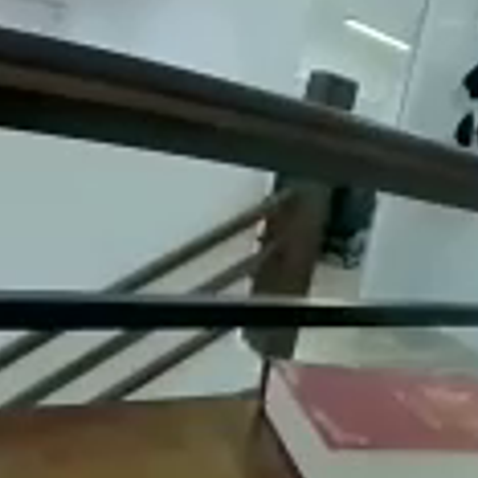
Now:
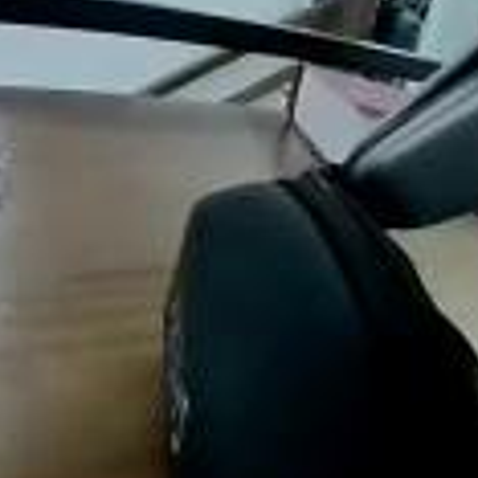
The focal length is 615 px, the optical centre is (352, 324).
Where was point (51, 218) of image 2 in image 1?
out of view
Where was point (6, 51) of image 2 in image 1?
out of view
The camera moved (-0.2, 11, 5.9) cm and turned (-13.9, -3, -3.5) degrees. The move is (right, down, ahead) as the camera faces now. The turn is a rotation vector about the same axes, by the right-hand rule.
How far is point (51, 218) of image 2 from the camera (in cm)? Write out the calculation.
In image 1: out of view, so can't triangulate
Depth ≈ 24.6 cm
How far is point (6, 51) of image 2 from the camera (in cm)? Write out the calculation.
In image 1: out of view, so can't triangulate
Depth ≈ 157.9 cm
